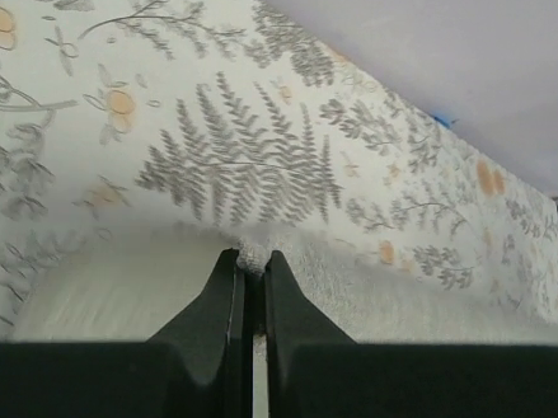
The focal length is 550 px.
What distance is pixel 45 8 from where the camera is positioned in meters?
0.221

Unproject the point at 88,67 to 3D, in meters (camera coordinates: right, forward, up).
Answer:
(-0.083, 0.232, 0.061)

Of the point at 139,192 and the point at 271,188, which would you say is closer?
the point at 139,192

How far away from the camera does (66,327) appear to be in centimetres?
19.5

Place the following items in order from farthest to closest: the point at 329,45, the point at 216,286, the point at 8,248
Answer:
1. the point at 329,45
2. the point at 8,248
3. the point at 216,286

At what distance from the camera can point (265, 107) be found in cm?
32.0

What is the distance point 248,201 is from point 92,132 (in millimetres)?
94

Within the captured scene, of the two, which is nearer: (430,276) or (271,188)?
(271,188)

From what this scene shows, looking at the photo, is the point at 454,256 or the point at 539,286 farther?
the point at 539,286

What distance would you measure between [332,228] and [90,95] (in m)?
0.173

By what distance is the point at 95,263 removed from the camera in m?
0.216

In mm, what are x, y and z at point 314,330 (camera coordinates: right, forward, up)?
(6, 88, -19)

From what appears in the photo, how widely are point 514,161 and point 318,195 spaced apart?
1.268 feet

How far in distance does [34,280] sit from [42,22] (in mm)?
106

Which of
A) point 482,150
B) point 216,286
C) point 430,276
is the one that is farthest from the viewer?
point 482,150

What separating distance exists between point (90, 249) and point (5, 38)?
8.9 centimetres

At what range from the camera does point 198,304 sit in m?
0.101

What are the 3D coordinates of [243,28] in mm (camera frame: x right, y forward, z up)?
(-21, 319, 107)

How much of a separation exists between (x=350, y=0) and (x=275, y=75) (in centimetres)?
7.4

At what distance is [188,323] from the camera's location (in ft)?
0.299

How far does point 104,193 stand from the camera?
0.227 metres

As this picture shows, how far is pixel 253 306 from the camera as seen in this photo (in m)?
0.108

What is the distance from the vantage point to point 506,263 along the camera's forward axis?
565 millimetres
